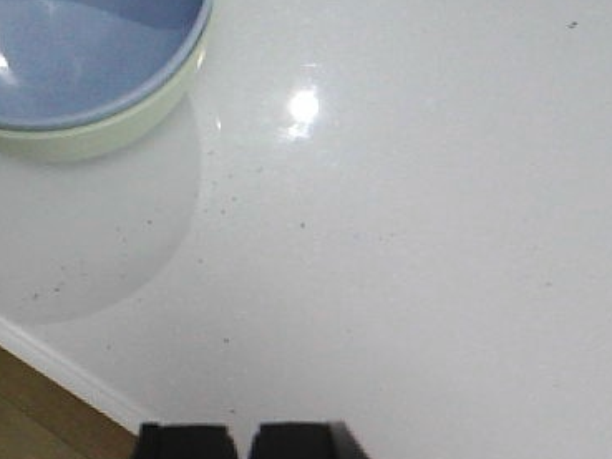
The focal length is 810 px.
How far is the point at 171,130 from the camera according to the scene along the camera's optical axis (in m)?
0.37

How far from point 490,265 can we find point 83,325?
0.17 metres

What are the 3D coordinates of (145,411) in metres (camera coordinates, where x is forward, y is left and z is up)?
(0.314, 0.063, -0.072)

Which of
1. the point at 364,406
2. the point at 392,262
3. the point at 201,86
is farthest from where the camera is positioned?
the point at 201,86

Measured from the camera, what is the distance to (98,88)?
35.4 centimetres

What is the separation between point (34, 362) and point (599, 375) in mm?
226

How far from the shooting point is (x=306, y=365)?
328 millimetres

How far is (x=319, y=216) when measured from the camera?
35.6 centimetres

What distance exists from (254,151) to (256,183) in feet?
0.05

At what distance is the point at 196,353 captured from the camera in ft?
1.07

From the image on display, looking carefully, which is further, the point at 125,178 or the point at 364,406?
the point at 125,178

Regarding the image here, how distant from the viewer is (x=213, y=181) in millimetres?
359

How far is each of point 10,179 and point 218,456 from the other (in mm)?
280

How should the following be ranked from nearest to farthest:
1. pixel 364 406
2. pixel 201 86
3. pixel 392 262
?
pixel 364 406, pixel 392 262, pixel 201 86

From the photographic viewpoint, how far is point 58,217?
344 mm

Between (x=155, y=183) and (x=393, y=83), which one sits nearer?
(x=155, y=183)

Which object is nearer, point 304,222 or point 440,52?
point 304,222

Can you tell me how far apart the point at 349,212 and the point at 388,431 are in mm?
95

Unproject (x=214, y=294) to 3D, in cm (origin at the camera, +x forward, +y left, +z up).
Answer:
(33.7, 3.8, -2.7)

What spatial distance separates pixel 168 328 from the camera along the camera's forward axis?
329 millimetres

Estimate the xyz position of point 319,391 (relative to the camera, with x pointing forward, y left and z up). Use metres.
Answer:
(0.324, -0.005, -0.065)

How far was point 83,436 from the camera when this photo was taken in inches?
40.68

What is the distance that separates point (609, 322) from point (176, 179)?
19.0 centimetres
